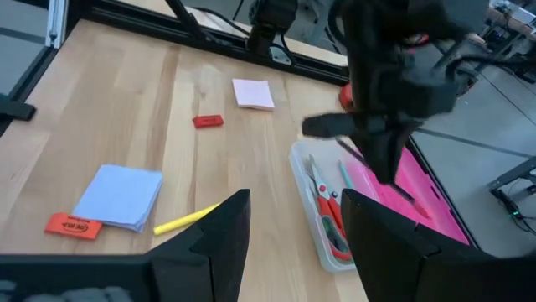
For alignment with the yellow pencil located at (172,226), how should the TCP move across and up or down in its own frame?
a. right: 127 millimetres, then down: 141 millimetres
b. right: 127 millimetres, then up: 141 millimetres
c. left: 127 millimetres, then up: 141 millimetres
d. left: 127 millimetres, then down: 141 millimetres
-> d
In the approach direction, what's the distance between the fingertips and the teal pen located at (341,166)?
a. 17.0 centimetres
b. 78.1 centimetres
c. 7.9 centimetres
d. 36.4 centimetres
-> d
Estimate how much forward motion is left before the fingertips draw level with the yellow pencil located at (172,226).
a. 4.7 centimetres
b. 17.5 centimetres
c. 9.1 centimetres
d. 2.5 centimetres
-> b
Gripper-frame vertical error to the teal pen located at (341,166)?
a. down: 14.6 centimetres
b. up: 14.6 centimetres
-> a
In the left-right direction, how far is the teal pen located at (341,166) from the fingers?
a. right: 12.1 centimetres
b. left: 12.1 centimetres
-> a
